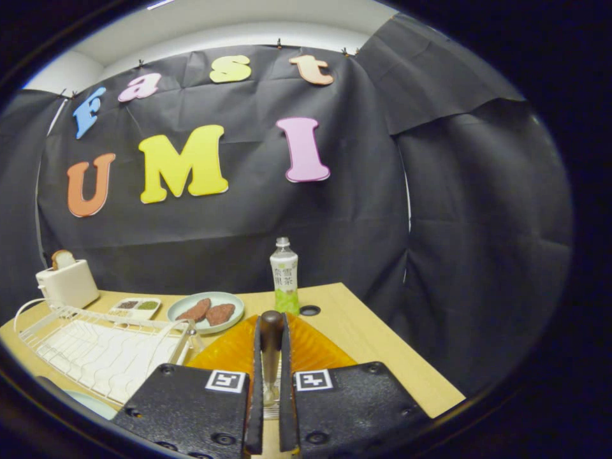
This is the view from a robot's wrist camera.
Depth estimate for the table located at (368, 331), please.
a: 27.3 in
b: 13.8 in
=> b: 13.8 in
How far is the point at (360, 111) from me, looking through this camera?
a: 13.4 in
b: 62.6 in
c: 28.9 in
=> c: 28.9 in
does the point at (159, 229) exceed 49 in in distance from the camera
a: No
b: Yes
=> a: No
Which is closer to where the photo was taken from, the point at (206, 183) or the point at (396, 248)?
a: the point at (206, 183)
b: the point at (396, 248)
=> a: the point at (206, 183)
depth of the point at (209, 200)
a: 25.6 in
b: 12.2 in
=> a: 25.6 in
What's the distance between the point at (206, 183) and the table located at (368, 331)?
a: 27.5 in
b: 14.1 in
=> a: 27.5 in
